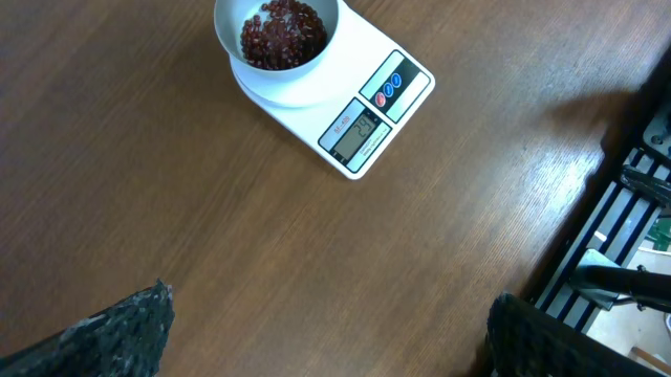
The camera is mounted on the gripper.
> Say whether I should move up or down, in my camera's view, to point at the bowl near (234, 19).
up
> How much further along its pointing direction must the tool tip go to reach the level of the scale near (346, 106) (inches)?
12.1
> You're trying to reach the scale. Move left or right?
right
> Does the bowl appear on the right-hand side relative to the gripper?
No
> what's the forward distance to the bowl from the fingertips along the tool axis
[inches]
12.6
